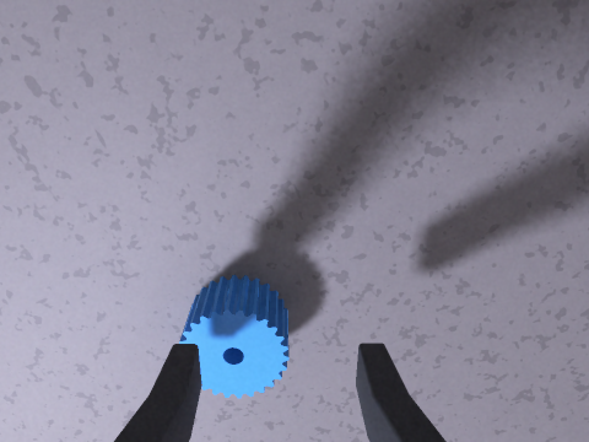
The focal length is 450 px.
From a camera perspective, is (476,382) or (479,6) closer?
(479,6)

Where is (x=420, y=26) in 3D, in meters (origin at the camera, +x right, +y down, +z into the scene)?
(0.035, -0.054, 0.126)

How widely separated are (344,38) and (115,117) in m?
0.071

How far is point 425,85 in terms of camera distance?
5.19 inches

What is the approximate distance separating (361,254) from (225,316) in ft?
0.165

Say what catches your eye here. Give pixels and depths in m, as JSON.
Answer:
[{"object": "gear", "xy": [242, 327], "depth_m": 0.138}]

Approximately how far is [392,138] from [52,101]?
0.103 metres

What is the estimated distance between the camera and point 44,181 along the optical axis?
140 mm

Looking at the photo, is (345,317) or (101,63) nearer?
(101,63)

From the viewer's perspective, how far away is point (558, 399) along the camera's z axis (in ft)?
0.593

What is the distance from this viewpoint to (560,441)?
19.0cm

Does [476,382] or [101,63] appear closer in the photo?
[101,63]

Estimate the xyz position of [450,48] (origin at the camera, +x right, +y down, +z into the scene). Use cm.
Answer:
(4.4, -4.9, 12.8)

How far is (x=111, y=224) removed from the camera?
0.147 m

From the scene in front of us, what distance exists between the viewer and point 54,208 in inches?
5.67

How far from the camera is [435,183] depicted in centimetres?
14.4

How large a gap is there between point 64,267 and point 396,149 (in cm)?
11.9

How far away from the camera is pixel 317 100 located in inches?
5.22
